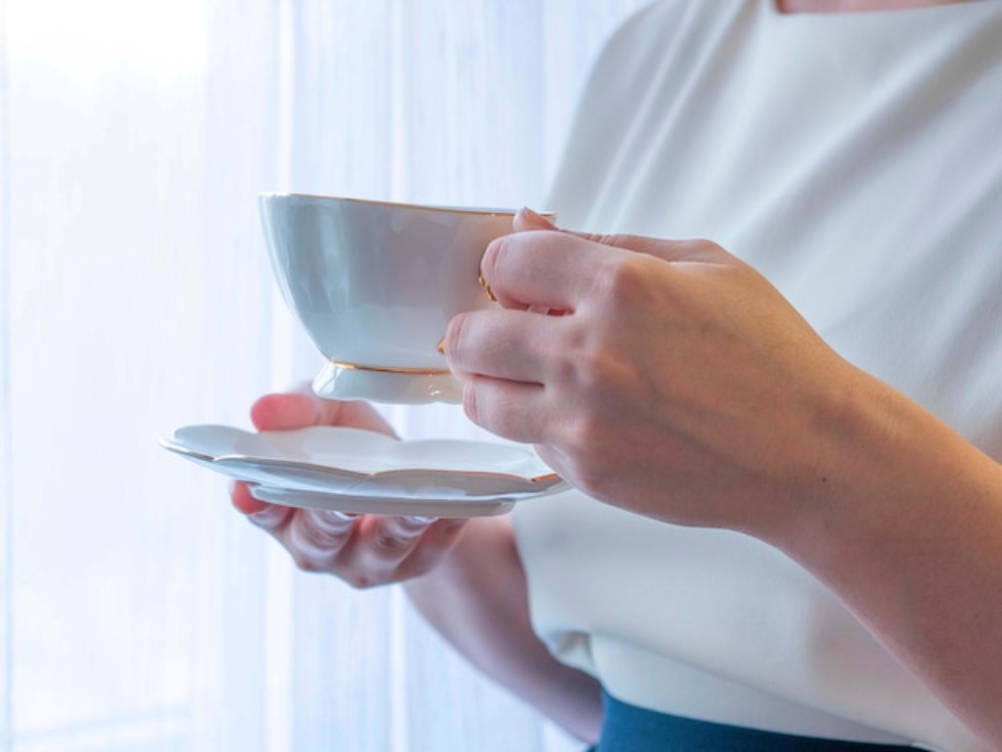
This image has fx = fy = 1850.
relative depth point x=698, y=151 wrt the white teacup at x=378, y=287:
253 mm
more distant of point x=527, y=370 / point x=348, y=344:
point x=348, y=344
point x=945, y=479 camera range:
561 mm
